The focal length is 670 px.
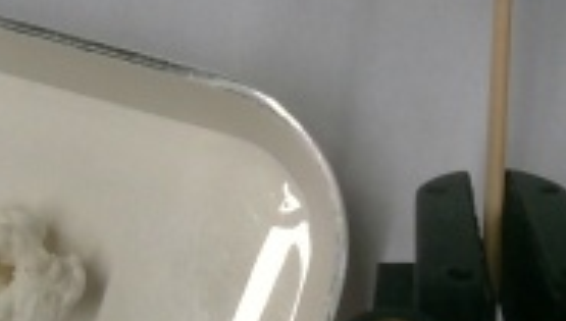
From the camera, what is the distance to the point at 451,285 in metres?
0.073

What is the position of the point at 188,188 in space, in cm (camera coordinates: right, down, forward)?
(-1.8, 0.6, 14.0)

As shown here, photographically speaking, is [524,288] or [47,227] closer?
[524,288]

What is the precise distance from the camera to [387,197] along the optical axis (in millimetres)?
133

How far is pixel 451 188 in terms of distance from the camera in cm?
9.6

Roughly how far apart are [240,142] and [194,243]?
2.2 cm

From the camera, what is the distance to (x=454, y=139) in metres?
0.131

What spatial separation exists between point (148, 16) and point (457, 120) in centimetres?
6.8

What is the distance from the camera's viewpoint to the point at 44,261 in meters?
0.136

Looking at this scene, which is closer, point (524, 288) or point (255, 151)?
point (524, 288)

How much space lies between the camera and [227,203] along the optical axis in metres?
0.137

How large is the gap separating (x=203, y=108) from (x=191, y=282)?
0.114 ft

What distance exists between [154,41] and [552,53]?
0.082 meters

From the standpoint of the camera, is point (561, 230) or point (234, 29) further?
point (234, 29)

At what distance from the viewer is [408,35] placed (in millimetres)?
135

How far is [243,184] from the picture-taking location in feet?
0.449

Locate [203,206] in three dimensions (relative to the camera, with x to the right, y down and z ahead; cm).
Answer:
(-1.5, 0.9, 13.9)

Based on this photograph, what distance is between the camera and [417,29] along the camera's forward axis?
0.442 ft

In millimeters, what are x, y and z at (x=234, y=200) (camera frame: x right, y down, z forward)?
(-9, 8, 137)

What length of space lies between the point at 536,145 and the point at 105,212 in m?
0.088
